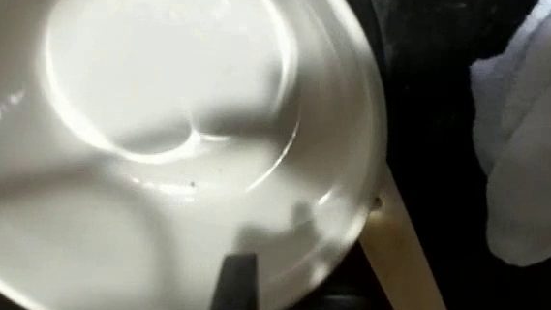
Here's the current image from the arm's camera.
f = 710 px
Of the point at <230, 293> and the point at <68, 142>, is the latter farther from the camera? Yes.
What's the camera's distance to the point at <57, 0>? No need to be exact. 288 mm.
How far from the camera would you say the point at <89, 111> is? No need to be exact. 314 mm.
